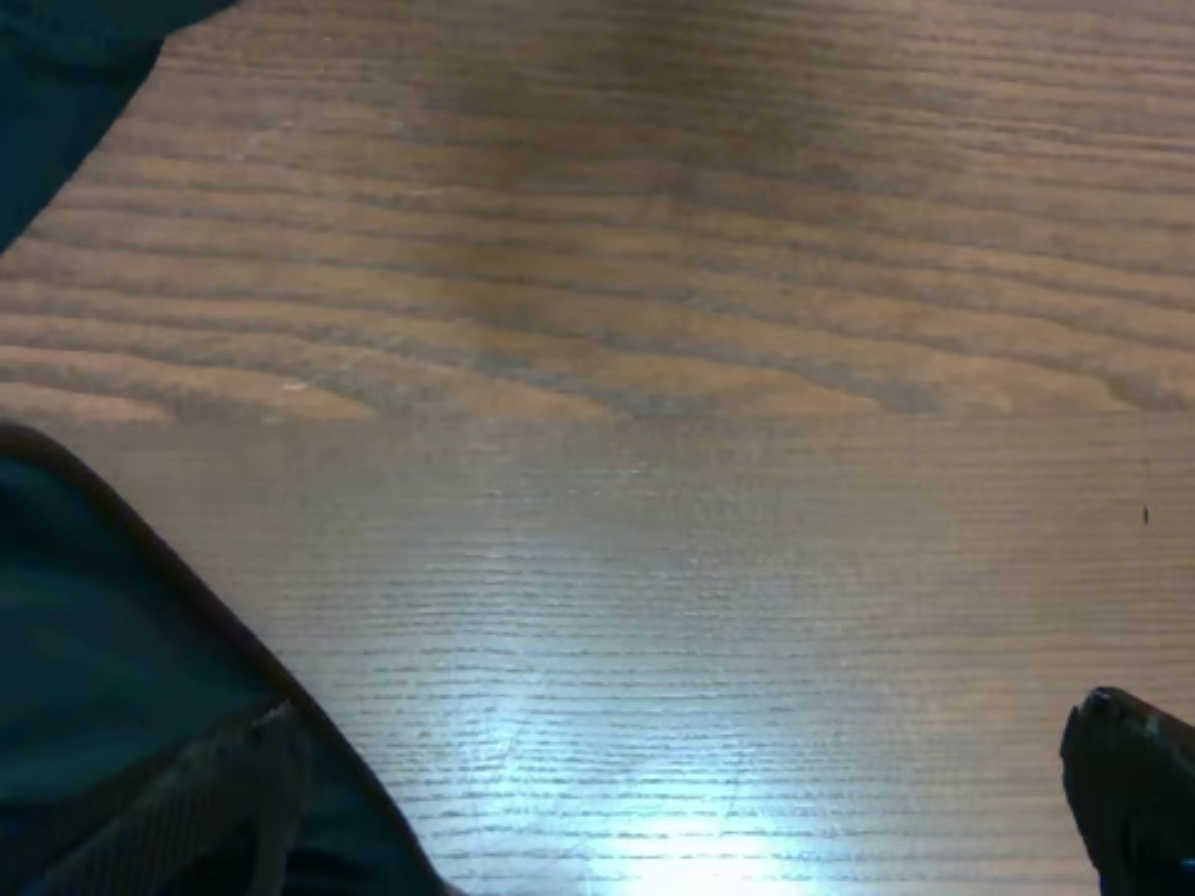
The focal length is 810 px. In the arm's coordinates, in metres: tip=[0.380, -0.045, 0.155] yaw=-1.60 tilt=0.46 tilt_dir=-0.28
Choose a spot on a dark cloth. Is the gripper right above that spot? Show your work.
Dark cloth: at (16, 73)
Spot straight below the gripper: (620, 549)
Error right in the image ≈ -0.170 m
Error up in the image ≈ 0.135 m
Image right, in the arm's axes = (cos(yaw), sin(yaw)) = (cos(-1.60), sin(-1.60)) = (-0.029, -1.000)
Image up, in the arm's axes = (-sin(yaw), cos(yaw)) = (1.000, -0.029)
Move = error right * image right + error up * image up = -0.170 * (-0.029, -1.000) + 0.135 * (1.000, -0.029) = (0.140, 0.166) m
New position = tip + move = (0.380, -0.045) + (0.140, 0.166) = (0.520, 0.121) m
Length of the move = sqrt(0.140^2 + 0.166^2) = 0.217 m
Lined up (within 0.02 m)? 0.217 >= 0.02, so no
